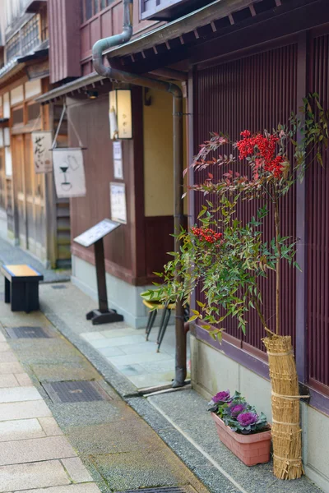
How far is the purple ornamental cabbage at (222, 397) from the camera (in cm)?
719.5
